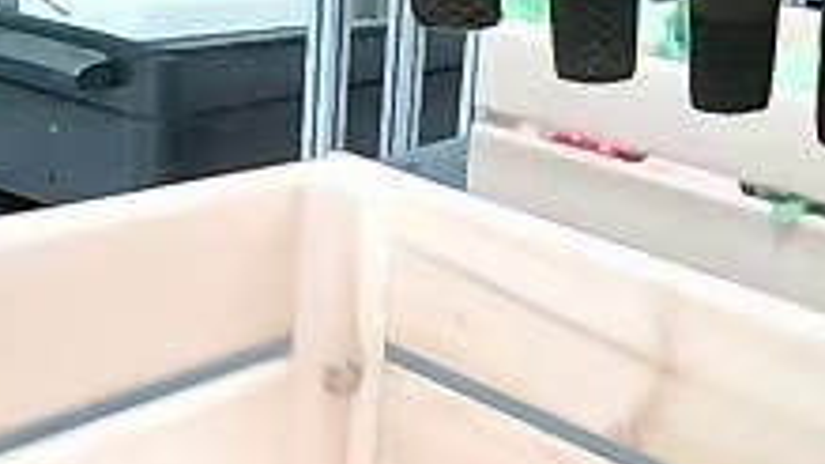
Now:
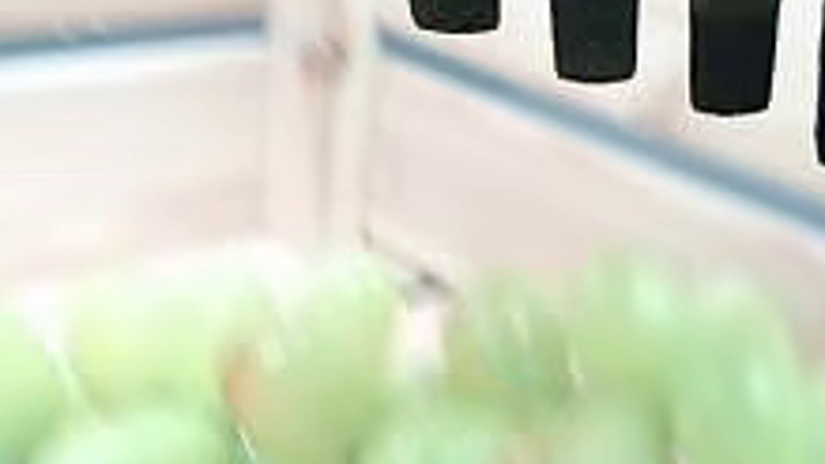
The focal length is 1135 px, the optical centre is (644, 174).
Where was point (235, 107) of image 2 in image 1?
[262, 424]
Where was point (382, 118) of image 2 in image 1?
[390, 418]
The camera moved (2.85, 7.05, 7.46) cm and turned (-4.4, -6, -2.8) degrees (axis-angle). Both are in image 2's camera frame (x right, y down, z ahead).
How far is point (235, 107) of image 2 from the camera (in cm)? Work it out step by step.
Same point in image 1: (262, 424)
Lens distortion: small
Without the rotation = (262, 424) rotated by (4.4, 6, 2.8) degrees = (385, 313)
Parallax in y = 313 - 107 = 206 px
Pixels from centre = 313 - 174 = 139 px
Depth = (focal length * move down - pixels from centre * move ahead) / parallax = (1135 * 7.05 - 139 * 7.46) / 206 = (8001.75 - 1036.94) / 206 = 6964.81 / 206 = 33.8 cm
